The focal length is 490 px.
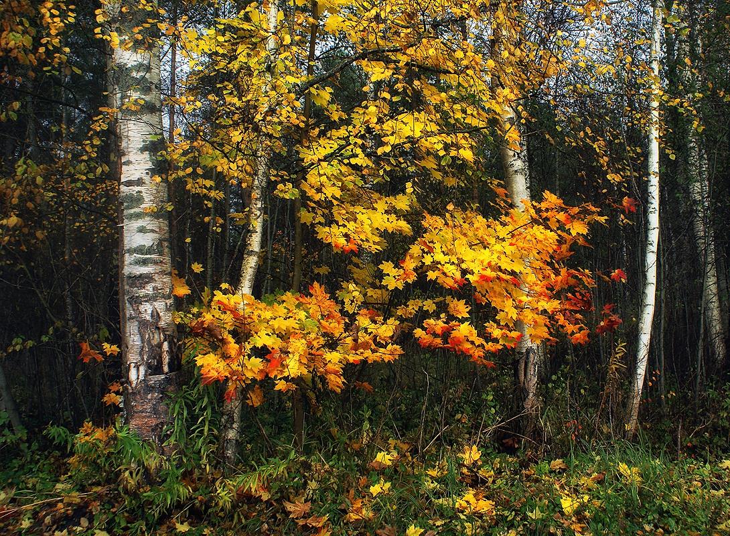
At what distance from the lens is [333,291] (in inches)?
270

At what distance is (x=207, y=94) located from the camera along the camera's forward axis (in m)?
6.78

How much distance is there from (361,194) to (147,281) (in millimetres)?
2404

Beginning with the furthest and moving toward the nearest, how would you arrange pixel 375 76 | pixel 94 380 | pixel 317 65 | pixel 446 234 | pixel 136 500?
pixel 317 65
pixel 94 380
pixel 446 234
pixel 375 76
pixel 136 500

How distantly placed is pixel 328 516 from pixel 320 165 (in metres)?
2.89

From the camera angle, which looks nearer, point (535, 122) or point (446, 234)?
point (446, 234)

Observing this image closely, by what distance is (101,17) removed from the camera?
4.00m

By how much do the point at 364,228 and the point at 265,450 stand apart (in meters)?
2.33

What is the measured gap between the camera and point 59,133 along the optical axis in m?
9.58

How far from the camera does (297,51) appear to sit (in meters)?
4.40

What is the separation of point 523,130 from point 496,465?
4.23m

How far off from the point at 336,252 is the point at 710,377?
5.97 metres

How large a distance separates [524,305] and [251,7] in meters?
3.90

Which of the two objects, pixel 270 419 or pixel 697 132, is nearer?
pixel 270 419

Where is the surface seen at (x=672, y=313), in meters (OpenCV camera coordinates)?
(5.12, 0.76, 8.13)

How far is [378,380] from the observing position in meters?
7.05

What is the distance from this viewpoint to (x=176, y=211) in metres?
8.50

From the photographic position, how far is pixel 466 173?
6059 millimetres

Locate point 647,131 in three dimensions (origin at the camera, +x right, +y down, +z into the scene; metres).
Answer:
(3.61, -1.74, 6.22)

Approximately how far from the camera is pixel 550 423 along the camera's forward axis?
5.09 meters

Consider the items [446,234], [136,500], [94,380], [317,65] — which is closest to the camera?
[136,500]

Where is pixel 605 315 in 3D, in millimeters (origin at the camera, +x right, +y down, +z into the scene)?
(3320, 662, 6750)

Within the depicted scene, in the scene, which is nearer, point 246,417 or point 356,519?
point 356,519
